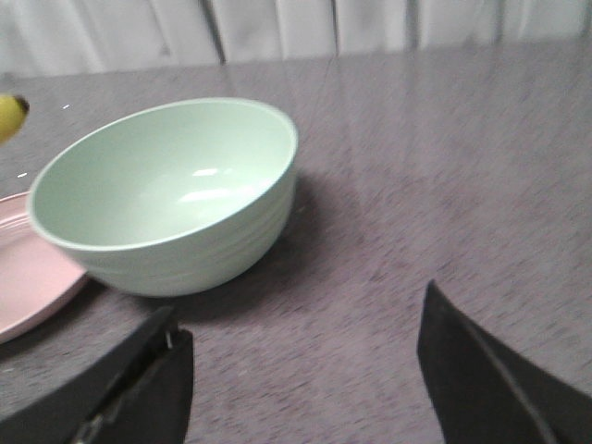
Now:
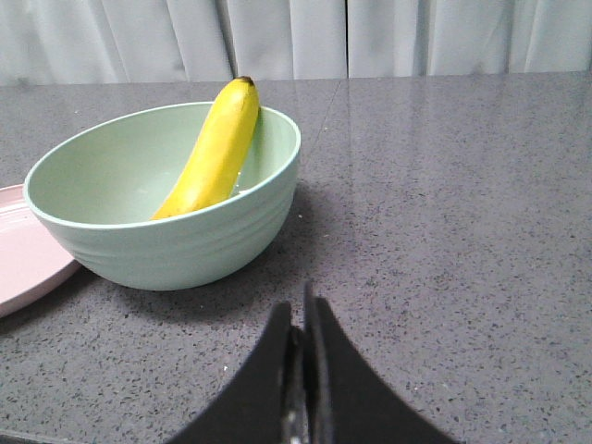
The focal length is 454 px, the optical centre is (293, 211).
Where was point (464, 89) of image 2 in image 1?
[458, 60]
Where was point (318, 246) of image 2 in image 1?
[323, 241]
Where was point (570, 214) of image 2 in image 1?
[569, 192]
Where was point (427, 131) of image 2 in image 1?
[424, 110]
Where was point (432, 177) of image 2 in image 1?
[431, 160]
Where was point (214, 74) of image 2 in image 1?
[202, 57]
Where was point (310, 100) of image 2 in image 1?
[302, 81]
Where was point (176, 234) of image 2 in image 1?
[184, 251]
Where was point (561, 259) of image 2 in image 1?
[563, 242]
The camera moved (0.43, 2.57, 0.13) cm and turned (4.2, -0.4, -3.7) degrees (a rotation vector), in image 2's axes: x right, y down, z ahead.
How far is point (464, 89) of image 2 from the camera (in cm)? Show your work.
Same point in image 1: (458, 60)
Lens distortion: small
With the camera's turn undone = (458, 60) rotated by (-4.2, 0.4, 3.7) degrees = (466, 107)
Disparity in y = 107 − 89 = 18 px
Pixels from centre = 107 − 211 = -104 px
Depth = (focal length × move down − pixels from centre × move ahead) / disparity = (454 × 2.57 − (-104) × 0.13) / 18 = (1166.78 − (-13.52)) / 18 = 1180.3 / 18 = 65.6 cm
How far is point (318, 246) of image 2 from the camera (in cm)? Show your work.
Same point in image 1: (323, 241)
Lens distortion: small
With the camera's turn undone = (323, 241) rotated by (-4.2, 0.4, 3.7) degrees = (323, 277)
Disparity in y = 277 − 246 = 31 px
Pixels from centre = 277 − 211 = 66 px
Depth = (focal length × move down − pixels from centre × move ahead) / disparity = (454 × 2.57 − 66 × 0.13) / 31 = (1166.78 − 8.58) / 31 = 1158.2 / 31 = 37.4 cm
